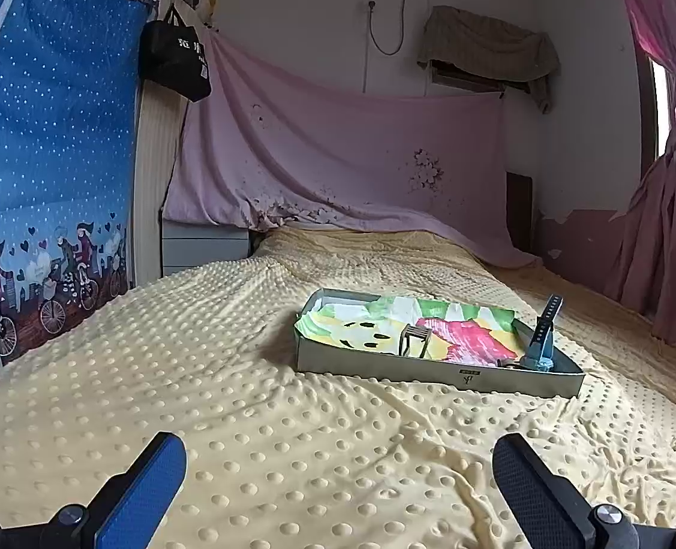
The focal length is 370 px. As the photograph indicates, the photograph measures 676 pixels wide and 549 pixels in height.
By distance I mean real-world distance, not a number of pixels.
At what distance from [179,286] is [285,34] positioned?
1820 millimetres

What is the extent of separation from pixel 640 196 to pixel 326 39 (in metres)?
1.72

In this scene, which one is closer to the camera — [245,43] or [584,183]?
[584,183]

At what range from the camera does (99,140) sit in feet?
2.98

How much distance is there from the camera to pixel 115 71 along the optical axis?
2.969ft

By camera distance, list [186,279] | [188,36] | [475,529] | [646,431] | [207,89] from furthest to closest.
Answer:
[207,89], [188,36], [186,279], [646,431], [475,529]

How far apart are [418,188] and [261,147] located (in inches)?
31.51

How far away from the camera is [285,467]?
22.9cm

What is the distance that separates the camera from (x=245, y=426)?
259 mm

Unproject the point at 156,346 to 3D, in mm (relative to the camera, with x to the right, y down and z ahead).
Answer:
(-202, 74, 370)

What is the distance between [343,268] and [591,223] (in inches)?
47.73

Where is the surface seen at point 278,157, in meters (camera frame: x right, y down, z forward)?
(-0.280, -0.561, 1.679)

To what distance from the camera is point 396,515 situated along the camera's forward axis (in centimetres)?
18.9

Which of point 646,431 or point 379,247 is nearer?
point 646,431

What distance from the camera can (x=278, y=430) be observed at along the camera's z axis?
0.866ft

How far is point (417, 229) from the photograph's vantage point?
1499 mm

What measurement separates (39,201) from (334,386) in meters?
0.87

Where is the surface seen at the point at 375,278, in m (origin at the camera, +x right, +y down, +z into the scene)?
(0.090, 0.009, 0.892)

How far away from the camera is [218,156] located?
1.58 metres

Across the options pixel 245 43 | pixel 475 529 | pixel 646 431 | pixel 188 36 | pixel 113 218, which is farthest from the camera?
pixel 245 43

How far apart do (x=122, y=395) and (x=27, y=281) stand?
688mm

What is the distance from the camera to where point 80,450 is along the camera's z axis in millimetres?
181

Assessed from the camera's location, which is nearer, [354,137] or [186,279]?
[186,279]
